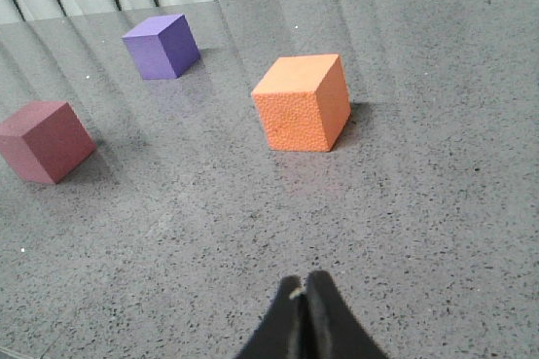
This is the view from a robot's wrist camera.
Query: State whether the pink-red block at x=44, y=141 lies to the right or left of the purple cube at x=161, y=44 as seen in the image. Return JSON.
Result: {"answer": "left"}
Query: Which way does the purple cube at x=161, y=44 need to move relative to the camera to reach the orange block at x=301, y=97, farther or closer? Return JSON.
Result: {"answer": "closer"}
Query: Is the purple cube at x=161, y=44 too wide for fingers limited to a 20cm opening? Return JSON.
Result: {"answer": false}
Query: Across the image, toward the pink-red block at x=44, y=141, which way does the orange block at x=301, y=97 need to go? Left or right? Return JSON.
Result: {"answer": "left"}
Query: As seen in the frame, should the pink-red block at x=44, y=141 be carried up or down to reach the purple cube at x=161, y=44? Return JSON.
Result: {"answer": "up"}
